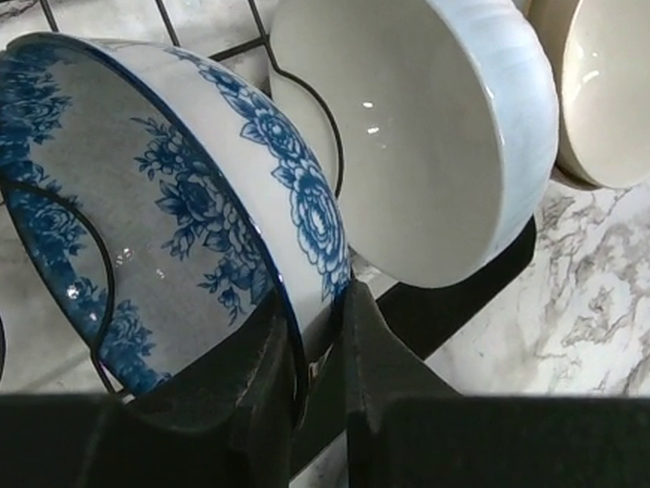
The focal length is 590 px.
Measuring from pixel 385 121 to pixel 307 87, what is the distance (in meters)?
0.038

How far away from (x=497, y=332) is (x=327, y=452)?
0.444 ft

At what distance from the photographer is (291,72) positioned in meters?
0.222

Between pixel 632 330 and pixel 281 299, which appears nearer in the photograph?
pixel 281 299

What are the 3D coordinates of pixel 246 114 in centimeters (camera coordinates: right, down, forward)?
(-1.6, -2.7, 12.3)

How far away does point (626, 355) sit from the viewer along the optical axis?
1.504ft

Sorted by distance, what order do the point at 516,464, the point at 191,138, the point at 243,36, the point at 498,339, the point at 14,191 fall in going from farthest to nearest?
the point at 498,339
the point at 243,36
the point at 14,191
the point at 191,138
the point at 516,464

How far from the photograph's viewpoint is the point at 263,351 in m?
0.098

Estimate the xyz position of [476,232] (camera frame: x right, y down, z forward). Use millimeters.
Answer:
(45, -4, 173)

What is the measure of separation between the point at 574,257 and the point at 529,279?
0.054m

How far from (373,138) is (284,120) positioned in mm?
77

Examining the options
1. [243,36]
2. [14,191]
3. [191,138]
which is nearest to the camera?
[191,138]

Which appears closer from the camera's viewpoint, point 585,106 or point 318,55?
point 318,55

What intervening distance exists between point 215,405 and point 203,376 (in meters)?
0.013

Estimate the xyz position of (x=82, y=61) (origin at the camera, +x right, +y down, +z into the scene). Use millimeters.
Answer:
(-63, -47, 151)

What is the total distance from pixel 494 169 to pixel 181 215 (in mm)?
95

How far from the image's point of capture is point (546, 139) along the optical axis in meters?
0.170

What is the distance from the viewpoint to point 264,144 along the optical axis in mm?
122

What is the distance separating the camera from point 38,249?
18.7cm

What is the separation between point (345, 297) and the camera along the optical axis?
0.131m

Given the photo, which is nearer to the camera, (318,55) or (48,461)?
(48,461)

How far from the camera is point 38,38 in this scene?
13.6 centimetres

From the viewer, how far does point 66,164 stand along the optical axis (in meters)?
0.179
